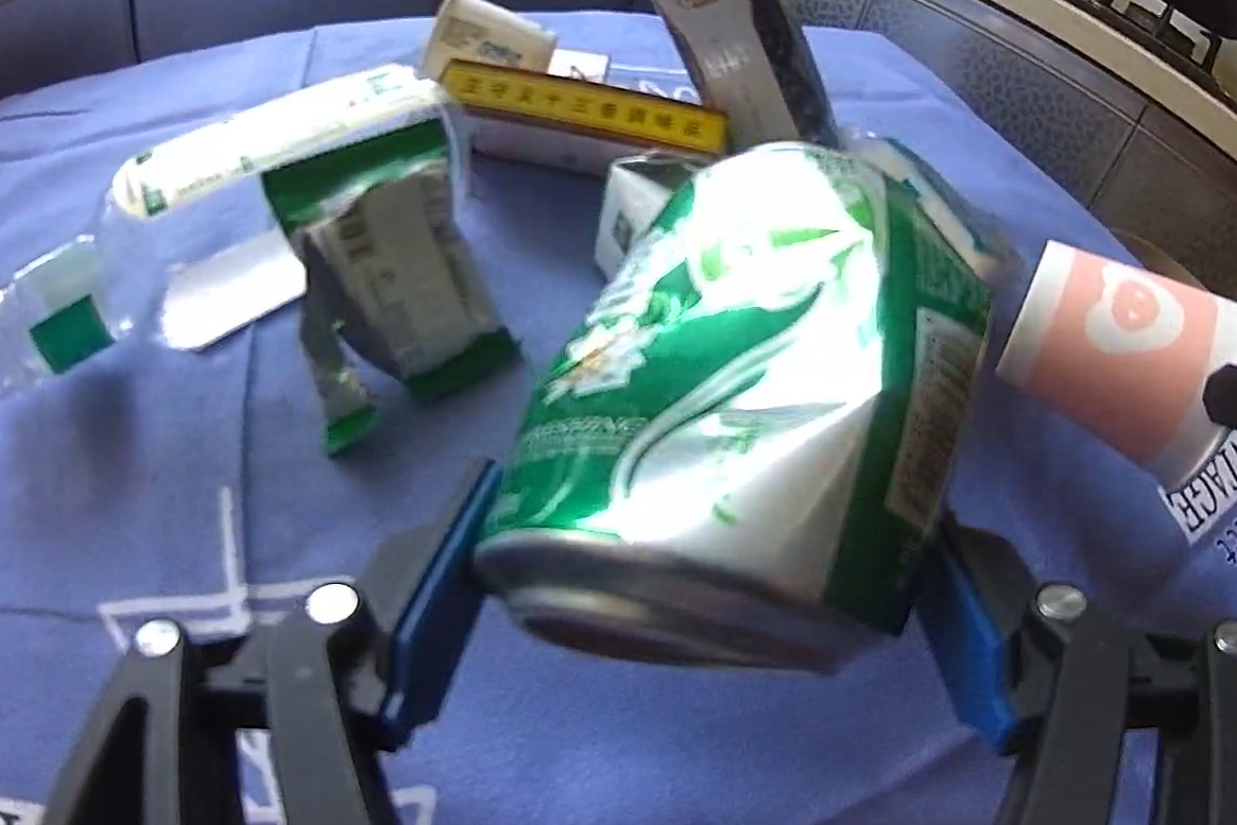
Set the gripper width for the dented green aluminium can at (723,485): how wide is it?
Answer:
6.0 centimetres
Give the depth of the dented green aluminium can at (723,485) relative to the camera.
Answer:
7.3 centimetres
